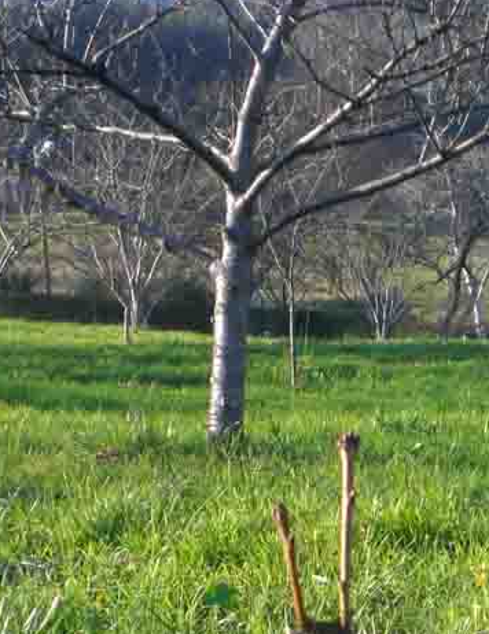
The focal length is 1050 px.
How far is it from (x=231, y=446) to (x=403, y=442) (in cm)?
129

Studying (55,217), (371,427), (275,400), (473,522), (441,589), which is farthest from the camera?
(55,217)

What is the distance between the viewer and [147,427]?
671 centimetres

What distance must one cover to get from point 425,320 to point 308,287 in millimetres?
7731

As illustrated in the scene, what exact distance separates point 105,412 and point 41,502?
3.87 m

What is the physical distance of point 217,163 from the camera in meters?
6.52

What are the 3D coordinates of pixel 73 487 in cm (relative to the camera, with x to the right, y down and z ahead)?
(-76, 76, 466)

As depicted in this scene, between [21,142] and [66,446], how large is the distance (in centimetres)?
183

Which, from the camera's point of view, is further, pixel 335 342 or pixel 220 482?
pixel 335 342

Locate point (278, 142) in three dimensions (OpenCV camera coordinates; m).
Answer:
(0.32, -1.61, 9.96)

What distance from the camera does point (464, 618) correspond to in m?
2.87

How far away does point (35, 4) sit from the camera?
5.71 meters

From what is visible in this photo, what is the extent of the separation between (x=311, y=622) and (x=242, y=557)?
2.41 metres

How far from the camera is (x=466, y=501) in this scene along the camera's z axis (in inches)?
171

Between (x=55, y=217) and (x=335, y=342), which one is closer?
(x=335, y=342)

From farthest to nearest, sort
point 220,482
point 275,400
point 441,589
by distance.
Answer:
point 275,400
point 220,482
point 441,589

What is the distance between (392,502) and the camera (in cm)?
414

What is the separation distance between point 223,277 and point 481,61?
77.9 inches

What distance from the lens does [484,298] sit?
165ft

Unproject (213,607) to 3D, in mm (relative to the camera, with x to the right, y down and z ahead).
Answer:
(-93, 855, 3047)

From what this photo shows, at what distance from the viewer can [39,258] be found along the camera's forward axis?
41893mm

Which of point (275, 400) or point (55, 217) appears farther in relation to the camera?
point (55, 217)

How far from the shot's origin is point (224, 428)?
6.24 metres
